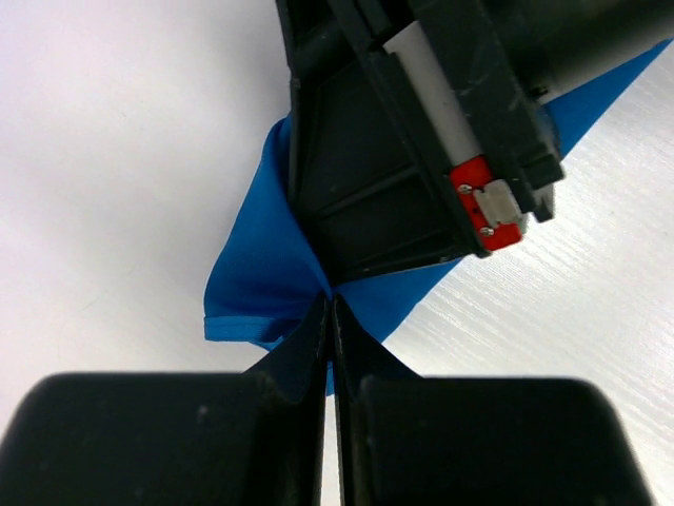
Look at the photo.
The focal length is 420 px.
Is distance camera to the point at (x=361, y=43) smaller than 3.9 cm? no
Is distance camera to the point at (x=65, y=169) smaller than 28 cm? yes
Is distance camera to the point at (x=331, y=19) smaller than 20 cm? yes
